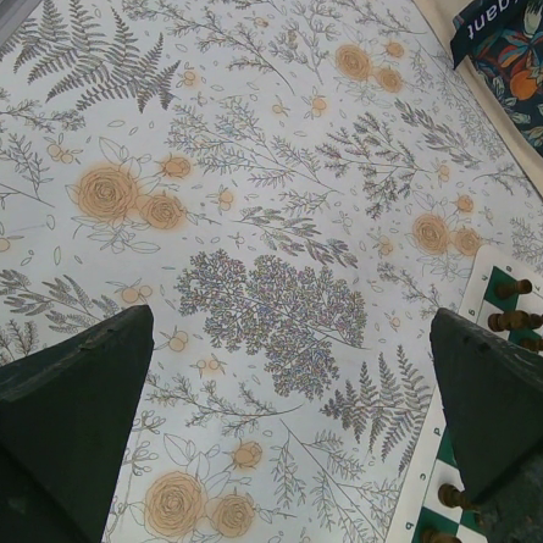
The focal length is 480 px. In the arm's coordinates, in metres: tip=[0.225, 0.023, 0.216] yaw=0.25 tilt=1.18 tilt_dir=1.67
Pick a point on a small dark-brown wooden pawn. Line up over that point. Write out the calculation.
Small dark-brown wooden pawn: at (521, 287)
Going straight down, the gripper lands at: (191, 360)
Offset right in the picture ≈ 0.296 m
Offset up in the picture ≈ 0.074 m
Picture right, in the arm's axes = (cos(yaw), sin(yaw)) = (cos(0.25), sin(0.25)) = (0.969, 0.247)
Picture up, in the arm's axes = (-sin(yaw), cos(yaw)) = (-0.247, 0.969)
Move = offset right × picture right + offset up × picture up = 0.296 × (0.969, 0.247) + 0.074 × (-0.247, 0.969) = (0.269, 0.145) m
Target = tip + move = (0.225, 0.023) + (0.269, 0.145) = (0.494, 0.168) m
Distance to move = √(0.269² + 0.145²) = 0.306 m
Lined up already (within 0.02 m)? 0.306 ≥ 0.02, so no
